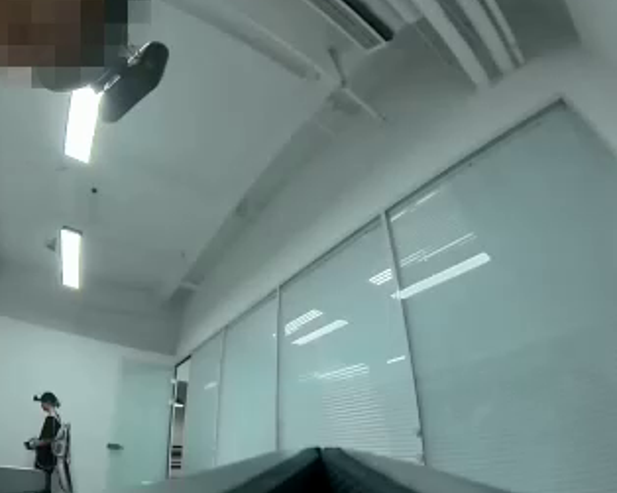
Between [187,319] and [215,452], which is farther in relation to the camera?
[187,319]

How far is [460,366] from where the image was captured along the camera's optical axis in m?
1.025

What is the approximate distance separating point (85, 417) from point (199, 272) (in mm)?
2667

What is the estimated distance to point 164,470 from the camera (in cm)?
329.1

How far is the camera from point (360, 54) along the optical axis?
6.371 ft

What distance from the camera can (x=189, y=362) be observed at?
12.580 feet

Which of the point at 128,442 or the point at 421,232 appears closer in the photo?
the point at 421,232

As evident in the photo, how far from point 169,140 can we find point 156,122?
0.673 feet

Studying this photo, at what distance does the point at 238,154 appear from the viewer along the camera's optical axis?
2.724 metres

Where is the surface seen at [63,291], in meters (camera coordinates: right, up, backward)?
(-3.818, -0.553, -3.872)

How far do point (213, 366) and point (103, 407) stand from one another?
210.6cm

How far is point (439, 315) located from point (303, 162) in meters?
2.151

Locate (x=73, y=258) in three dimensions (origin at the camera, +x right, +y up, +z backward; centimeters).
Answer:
(-252.3, -3.7, -275.8)

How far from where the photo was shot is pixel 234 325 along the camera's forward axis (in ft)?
9.610

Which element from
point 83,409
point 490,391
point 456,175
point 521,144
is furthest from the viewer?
point 83,409

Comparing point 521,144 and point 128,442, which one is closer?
point 521,144

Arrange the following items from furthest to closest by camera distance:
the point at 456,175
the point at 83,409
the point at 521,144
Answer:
the point at 83,409 → the point at 456,175 → the point at 521,144

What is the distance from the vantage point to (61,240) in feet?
8.296

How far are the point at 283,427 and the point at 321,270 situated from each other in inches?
43.73

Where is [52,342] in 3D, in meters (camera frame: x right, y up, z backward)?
(-3.730, -1.220, -3.379)

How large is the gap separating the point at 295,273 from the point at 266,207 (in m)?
1.279

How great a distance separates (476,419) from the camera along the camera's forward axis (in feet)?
2.880

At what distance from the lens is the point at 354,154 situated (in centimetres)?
228.1
